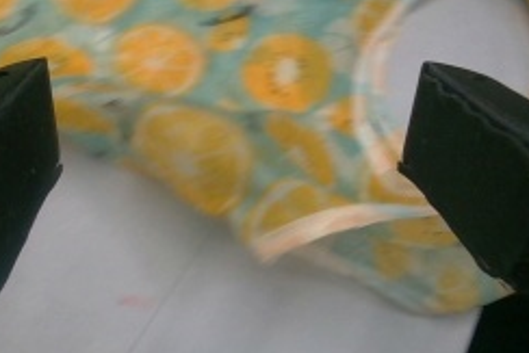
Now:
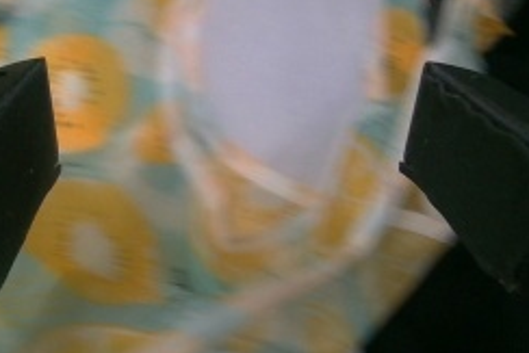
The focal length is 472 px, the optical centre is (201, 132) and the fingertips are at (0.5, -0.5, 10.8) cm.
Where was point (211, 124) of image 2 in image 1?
[387, 119]
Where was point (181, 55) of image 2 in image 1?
[372, 67]
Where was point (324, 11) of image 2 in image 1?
[491, 65]
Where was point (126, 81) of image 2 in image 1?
[330, 74]
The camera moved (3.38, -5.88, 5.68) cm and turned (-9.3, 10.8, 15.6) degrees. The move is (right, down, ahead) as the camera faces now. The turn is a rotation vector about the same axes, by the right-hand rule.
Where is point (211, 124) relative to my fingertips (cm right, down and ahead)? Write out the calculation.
In image 1: (387, 119)
Lens distortion: small
Corrected for the turn = (387, 119) rotated by (9.3, -10.8, -15.6) degrees = (274, 8)
Disparity in y = 8 − 124 = -116 px
Pixels from centre = 8 − 132 = -124 px
Depth = (focal length × move down − pixels from centre × move ahead) ÷ disparity = (472 × (-5.88) − (-124) × 5.68) ÷ (-116) = (-2775.36 − (-704.32)) ÷ (-116) = -2071.04 ÷ (-116) = 17.9 cm
Right of the camera = (x − centre x) × depth ÷ focal length = (211 − 201) × 17.9 ÷ 472 = 0.4 cm
Down from the camera = (y − centre y) × depth ÷ focal length = (124 − 132) × 17.9 ÷ 472 = -0.3 cm
From the fingertips = (right, down, depth) − fingertips = (0.4, -0.3, 17.9) − (0.5, -0.5, 10.8) = (-0.1, 0.2, 7.1) cm
Would closing now pinch that exact spot? no
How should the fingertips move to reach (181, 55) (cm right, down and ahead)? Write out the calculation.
In image 1: (372, 67)
Lens distortion: small
Corrected for the turn = (372, 67) rotated by (9.3, -10.8, -15.6) degrees = (249, -40)
Disparity in y = -40 − 55 = -95 px
Pixels from centre = -40 − 132 = -172 px
Depth = (focal length × move down − pixels from centre × move ahead) ÷ disparity = (472 × (-5.88) − (-172) × 5.68) ÷ (-95) = (-2775.36 − (-976.96)) ÷ (-95) = -1798.4 ÷ (-95) = 18.9 cm
Right of the camera = (x − centre x) × depth ÷ focal length = (181 − 201) × 18.9 ÷ 472 = -0.8 cm
Down from the camera = (y − centre y) × depth ÷ focal length = (55 − 132) × 18.9 ÷ 472 = -3.1 cm
From the fingertips = (right, down, depth) − fingertips = (-0.8, -3.1, 18.9) − (0.5, -0.5, 10.8) = (-1.3, -2.6, 8.1) cm
Would closing now pinch that exact spot? no
